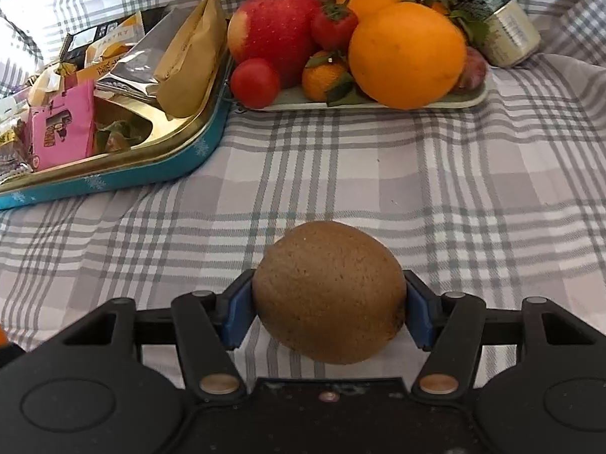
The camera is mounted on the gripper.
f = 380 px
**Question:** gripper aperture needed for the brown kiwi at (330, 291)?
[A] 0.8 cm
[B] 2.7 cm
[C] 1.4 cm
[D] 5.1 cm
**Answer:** D

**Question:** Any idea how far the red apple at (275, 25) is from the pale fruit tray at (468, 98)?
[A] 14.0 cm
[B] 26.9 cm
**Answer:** A

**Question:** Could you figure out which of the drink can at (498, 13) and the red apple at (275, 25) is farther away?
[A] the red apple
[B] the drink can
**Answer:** B

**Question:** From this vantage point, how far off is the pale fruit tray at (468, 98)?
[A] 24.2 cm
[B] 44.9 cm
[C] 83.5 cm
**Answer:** A

